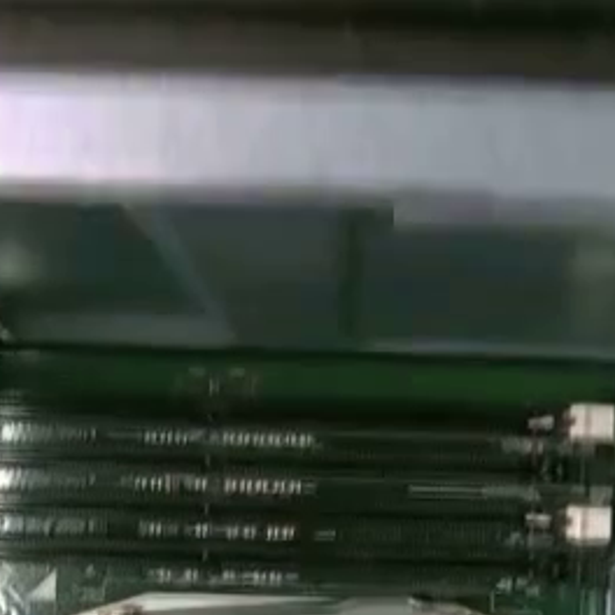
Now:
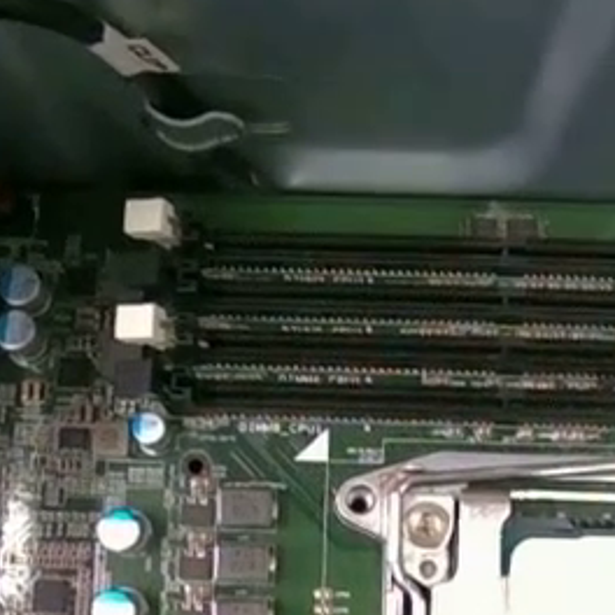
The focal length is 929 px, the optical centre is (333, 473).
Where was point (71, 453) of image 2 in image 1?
out of view
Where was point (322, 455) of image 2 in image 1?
[50, 593]
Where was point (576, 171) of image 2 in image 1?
[273, 339]
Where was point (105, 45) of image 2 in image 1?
out of view
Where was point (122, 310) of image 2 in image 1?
out of view
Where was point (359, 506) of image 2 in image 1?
out of view
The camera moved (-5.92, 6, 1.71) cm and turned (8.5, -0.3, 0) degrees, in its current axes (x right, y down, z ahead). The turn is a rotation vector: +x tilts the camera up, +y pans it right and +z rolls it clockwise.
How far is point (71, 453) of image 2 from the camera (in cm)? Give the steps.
In image 1: out of view, so can't triangulate
Depth by eye ≈ 18.0 cm
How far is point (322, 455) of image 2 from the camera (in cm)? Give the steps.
In image 1: (50, 593)
Lens distortion: small
Without the rotation = (50, 593) rotated by (-8.5, 0.3, 0) degrees = (47, 737)
Disparity in y = 737 − 455 = 282 px
Pixels from centre = 737 − 473 = 264 px
Depth = (focal length × move down − pixels from centre × move ahead) ÷ disparity = (929 × 6 − 264 × 1.71) ÷ 282 = (5574 − 451.44) ÷ 282 = 5122.56 ÷ 282 = 18.2 cm
